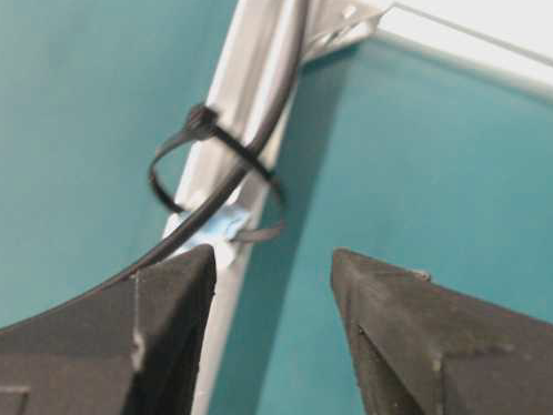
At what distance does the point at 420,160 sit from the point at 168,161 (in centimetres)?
10.6

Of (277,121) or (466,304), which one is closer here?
(466,304)

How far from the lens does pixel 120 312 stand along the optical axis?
0.10 meters

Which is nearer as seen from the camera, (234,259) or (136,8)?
(234,259)

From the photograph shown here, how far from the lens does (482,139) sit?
31.7 centimetres

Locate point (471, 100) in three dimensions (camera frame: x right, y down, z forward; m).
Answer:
(0.086, -0.047, 0.323)

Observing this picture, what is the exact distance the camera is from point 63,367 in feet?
0.25

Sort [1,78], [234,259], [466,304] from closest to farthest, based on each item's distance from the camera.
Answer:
[466,304], [234,259], [1,78]

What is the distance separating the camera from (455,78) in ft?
1.07

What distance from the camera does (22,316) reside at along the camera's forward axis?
24.5 cm

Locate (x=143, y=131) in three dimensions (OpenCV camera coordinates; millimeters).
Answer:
(-52, -30, 281)

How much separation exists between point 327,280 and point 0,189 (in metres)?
0.12

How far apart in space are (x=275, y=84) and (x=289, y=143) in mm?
31

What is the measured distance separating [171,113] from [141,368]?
219 millimetres

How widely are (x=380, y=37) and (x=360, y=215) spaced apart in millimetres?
84

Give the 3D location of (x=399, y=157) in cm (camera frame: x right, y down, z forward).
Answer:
(5.1, -2.1, 30.4)

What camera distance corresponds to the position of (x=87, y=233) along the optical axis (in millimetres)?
261

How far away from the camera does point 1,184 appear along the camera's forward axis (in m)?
0.26

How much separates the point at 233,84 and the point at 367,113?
2.60 inches

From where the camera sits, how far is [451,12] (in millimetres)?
305

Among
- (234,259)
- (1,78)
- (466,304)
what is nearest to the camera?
(466,304)

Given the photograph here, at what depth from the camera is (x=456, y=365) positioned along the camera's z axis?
0.254 feet

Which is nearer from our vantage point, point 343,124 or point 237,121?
point 237,121
